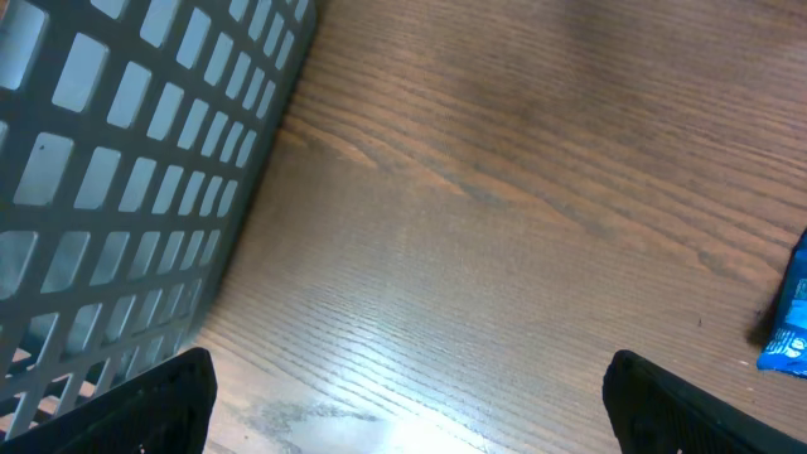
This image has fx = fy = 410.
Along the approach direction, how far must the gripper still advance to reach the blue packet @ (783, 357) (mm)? Only counting the approach direction, the blue packet @ (783, 357) is forward of the fingertip plane by 132 mm.
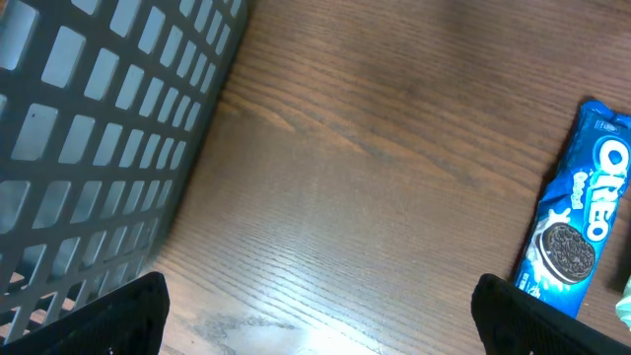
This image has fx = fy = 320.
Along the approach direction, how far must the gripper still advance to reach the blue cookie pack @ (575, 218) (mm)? Only counting the approach direction, the blue cookie pack @ (575, 218) is forward of the fingertip plane by 148 mm.
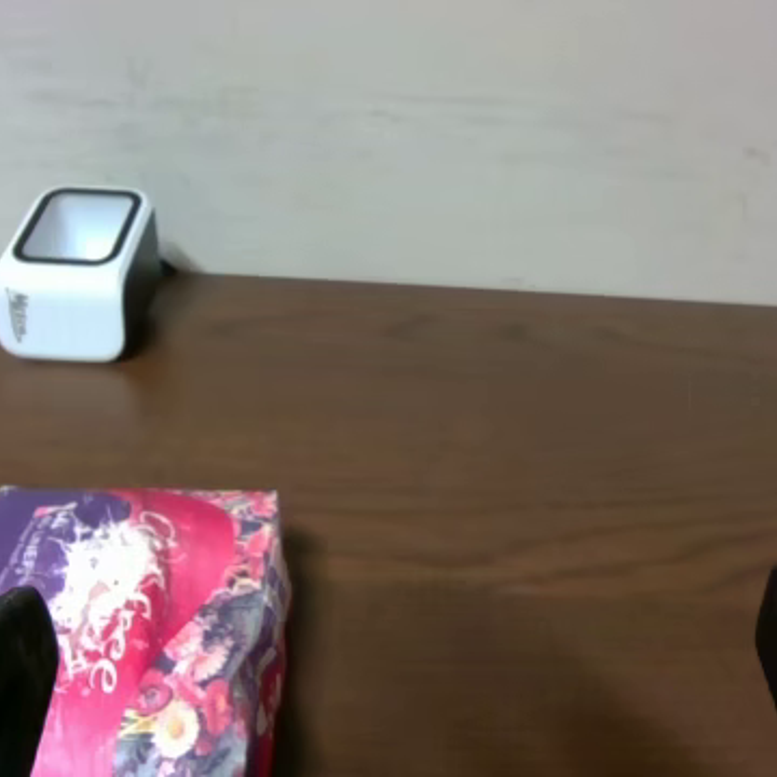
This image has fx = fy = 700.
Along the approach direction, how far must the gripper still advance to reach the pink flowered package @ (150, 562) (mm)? Only counting the approach direction, the pink flowered package @ (150, 562) is forward of the fingertip plane by 119 mm.
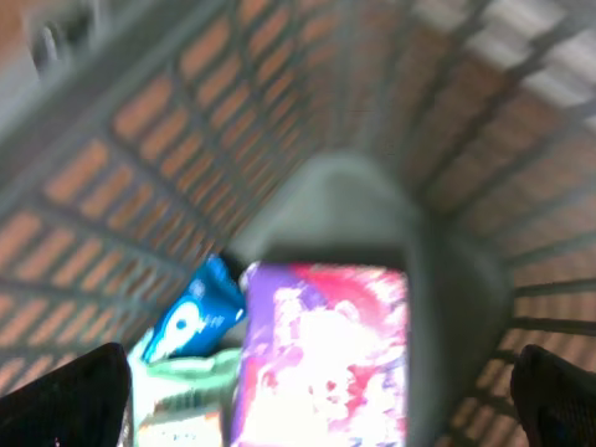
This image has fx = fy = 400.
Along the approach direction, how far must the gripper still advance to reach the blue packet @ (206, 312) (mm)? Only counting the approach direction, the blue packet @ (206, 312) is forward of the fingertip plane by 173 mm.
